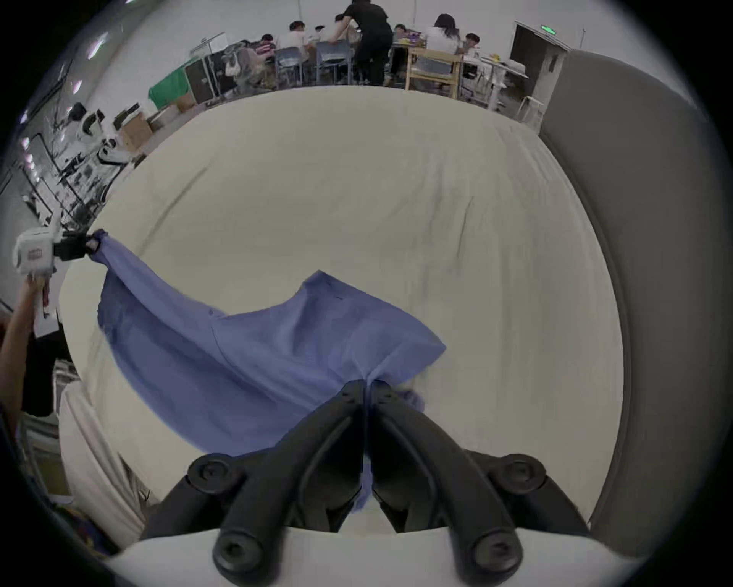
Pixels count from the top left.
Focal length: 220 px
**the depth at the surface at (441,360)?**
Its depth is about 227 millimetres.

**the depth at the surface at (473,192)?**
Its depth is about 346 millimetres.

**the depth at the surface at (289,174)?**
Its depth is about 365 millimetres.

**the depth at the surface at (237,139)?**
Its depth is about 468 millimetres.

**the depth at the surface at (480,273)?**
Its depth is about 273 millimetres.

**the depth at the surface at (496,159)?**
Its depth is about 410 millimetres.

